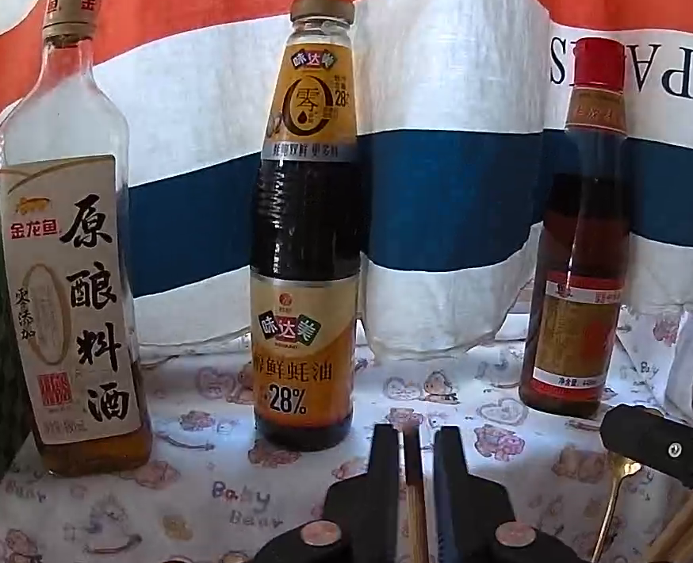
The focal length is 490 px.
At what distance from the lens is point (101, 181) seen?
199 mm

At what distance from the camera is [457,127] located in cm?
20.4

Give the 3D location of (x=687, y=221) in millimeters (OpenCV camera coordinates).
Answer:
(217, -43, 257)

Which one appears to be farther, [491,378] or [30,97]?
[491,378]

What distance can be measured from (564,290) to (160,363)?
274mm

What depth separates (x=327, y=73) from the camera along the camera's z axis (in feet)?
0.733

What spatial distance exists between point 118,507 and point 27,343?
0.095m

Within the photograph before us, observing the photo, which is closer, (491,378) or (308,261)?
(308,261)

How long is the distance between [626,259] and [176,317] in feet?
0.957

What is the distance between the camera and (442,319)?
9.09 inches

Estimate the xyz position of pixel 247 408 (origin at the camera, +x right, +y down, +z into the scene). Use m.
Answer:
(-0.066, 0.082, 0.309)

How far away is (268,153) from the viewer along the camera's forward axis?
23.6 cm

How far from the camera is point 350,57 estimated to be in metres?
0.230

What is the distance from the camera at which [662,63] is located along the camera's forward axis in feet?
0.774

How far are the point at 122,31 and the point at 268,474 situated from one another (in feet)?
0.827

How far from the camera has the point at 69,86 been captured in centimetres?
19.2

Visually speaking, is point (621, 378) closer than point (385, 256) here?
No
